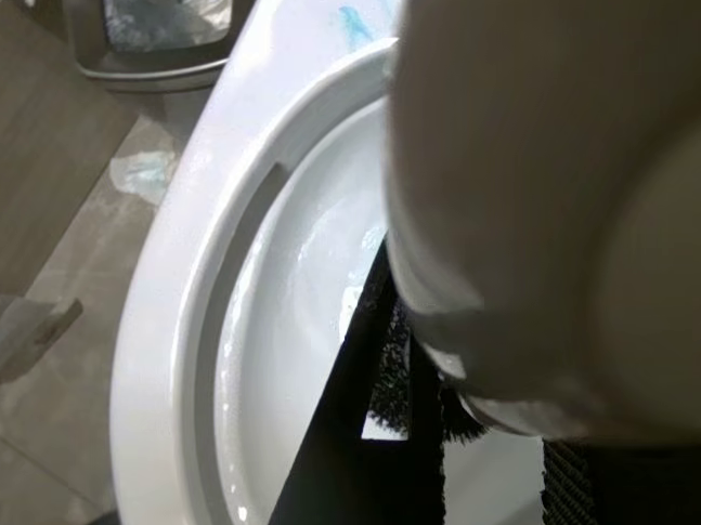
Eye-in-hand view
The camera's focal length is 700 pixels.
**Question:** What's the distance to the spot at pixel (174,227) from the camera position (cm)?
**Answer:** 44.7

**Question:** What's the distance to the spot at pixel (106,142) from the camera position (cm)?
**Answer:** 91.1

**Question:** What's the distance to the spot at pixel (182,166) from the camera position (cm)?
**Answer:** 45.4

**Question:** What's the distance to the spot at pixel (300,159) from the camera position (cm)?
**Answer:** 50.7

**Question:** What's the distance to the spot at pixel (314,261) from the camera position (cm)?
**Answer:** 55.0

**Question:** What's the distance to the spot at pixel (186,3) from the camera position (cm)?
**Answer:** 68.5

